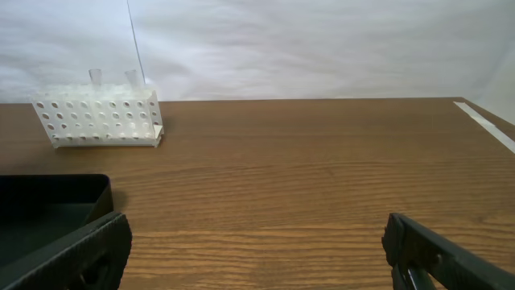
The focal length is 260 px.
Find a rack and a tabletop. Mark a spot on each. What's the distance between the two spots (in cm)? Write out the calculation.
Rack: at (101, 119), depth ≈ 42.5 cm
Tabletop: at (323, 161), depth ≈ 42.2 cm
Difference in the image plane ≈ 36.5 cm
Depth difference = 42.5 - 42.2 = 0.3 cm
Straight-line distance = sqrt(difference in the image plane^2 + depth difference^2) = sqrt(36.5^2 + 0.3^2) = 36.5 cm
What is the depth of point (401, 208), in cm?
33.7
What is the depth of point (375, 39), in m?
0.57
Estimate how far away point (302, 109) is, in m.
0.58
